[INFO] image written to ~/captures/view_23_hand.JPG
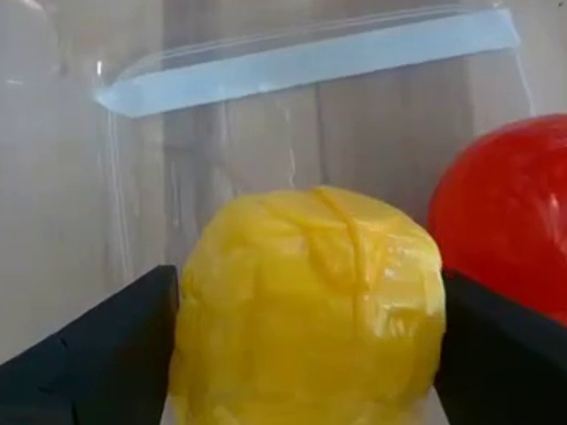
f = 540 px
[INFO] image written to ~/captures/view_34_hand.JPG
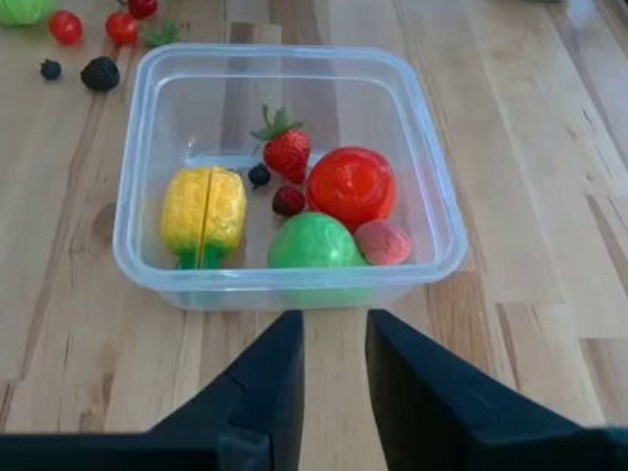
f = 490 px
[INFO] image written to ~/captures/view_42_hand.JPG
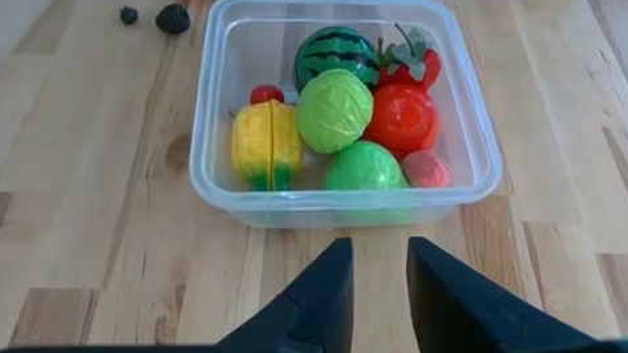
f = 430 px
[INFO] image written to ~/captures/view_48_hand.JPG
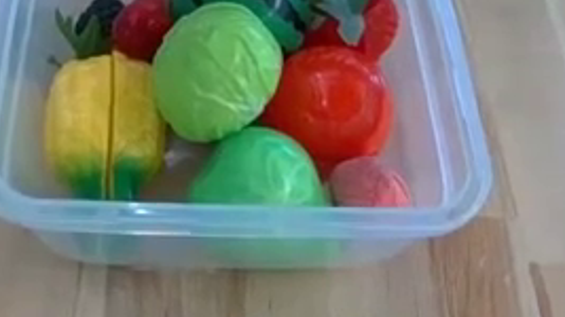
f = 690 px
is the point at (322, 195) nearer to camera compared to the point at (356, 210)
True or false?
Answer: False.
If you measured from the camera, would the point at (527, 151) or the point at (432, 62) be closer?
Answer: The point at (432, 62).
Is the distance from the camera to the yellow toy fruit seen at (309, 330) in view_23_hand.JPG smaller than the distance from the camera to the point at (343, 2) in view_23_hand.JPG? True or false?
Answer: True.
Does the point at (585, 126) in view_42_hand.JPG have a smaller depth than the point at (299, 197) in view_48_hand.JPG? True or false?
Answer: False.
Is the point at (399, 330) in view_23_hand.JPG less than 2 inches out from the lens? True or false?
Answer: False.
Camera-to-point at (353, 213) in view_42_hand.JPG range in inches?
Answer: About 10.1 inches.
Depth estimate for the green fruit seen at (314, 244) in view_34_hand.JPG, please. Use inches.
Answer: About 10.1 inches.
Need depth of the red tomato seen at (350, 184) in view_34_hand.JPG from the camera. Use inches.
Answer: About 11.5 inches.
